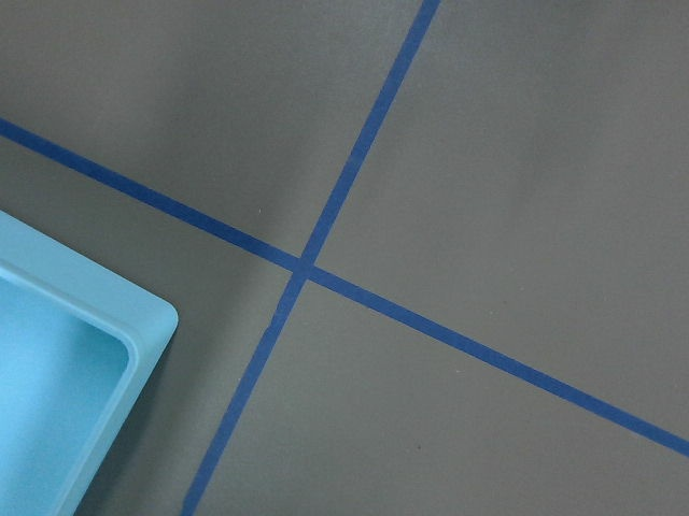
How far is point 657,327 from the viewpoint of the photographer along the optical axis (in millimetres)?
348

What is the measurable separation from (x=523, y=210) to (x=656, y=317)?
12.2 centimetres

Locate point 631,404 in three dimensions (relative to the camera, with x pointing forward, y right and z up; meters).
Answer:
(0.351, 0.203, -0.105)

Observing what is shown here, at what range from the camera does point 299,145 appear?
33.1cm

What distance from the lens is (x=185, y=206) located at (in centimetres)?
33.0

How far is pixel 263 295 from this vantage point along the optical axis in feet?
1.101

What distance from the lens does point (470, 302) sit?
1.121ft

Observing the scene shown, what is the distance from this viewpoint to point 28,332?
328 mm

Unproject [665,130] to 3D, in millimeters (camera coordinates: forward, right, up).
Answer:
(340, 220, 86)

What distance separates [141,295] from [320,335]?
11.8 cm

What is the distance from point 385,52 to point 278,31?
7.2 centimetres

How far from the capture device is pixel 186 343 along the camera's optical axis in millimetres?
335

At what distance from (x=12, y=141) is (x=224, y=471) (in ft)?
0.858

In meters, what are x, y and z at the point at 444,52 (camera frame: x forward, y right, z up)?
(0.331, 0.066, 0.136)

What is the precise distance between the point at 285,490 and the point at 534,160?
28.4 centimetres

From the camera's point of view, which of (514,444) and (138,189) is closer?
(138,189)

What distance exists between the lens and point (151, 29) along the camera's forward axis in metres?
0.323

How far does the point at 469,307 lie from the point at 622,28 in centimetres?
21.6

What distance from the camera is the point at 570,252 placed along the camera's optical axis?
0.342m
